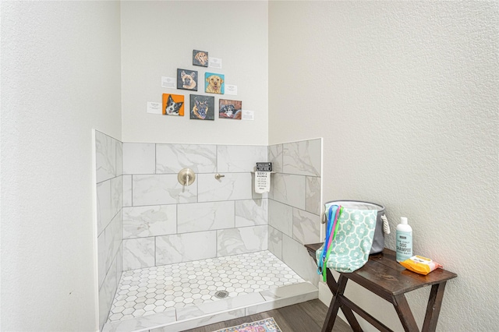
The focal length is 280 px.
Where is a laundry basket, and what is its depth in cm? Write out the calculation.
Position in the image: (378, 221)
Edge pixels: (348, 200), (383, 248)
Size in the image = sqrt((383 - 348)**2 + (248 - 200)**2) = 59 px
Real size ~ 31.5 cm
Distance from the camera = focal length * real size / size in the image = 280 * 31.5 / 59 = 149.5 cm
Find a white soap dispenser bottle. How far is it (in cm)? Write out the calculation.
Position in the image: (404, 240)
Edge pixels: (402, 261), (404, 217)
Size in the image = sqrt((404 - 402)**2 + (261 - 217)**2) = 44 px
Real size ~ 21.7 cm
Distance from the camera = focal length * real size / size in the image = 280 * 21.7 / 44 = 138.1 cm
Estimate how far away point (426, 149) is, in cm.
137.8
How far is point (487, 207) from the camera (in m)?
1.17
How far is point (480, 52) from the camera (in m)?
1.19
